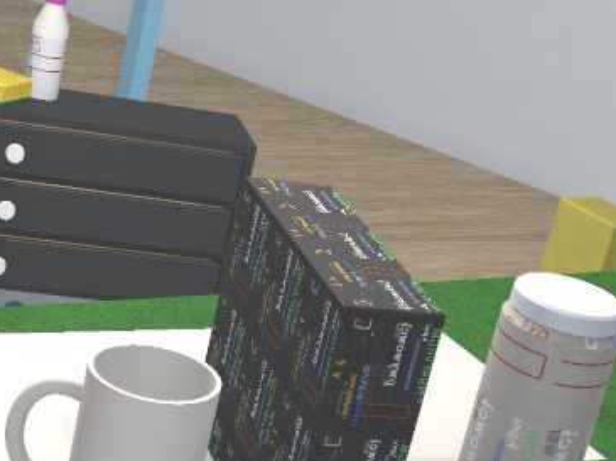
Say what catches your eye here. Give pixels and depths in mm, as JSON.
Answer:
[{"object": "box", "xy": [316, 382], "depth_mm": 834}, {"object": "mug", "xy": [127, 450], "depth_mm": 828}, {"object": "jar", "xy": [540, 390], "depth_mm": 980}]

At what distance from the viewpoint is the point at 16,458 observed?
858 millimetres

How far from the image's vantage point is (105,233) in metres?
2.375

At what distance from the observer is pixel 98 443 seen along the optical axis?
2.736ft

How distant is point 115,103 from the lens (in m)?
2.445

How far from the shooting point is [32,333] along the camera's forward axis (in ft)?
3.609

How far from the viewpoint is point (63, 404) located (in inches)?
39.75

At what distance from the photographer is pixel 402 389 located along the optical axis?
838mm

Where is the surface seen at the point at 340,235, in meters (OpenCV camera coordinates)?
(0.018, 0.003, 0.911)

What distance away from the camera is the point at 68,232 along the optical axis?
2360 millimetres

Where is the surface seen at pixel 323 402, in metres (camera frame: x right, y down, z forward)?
(0.008, 0.089, 0.827)
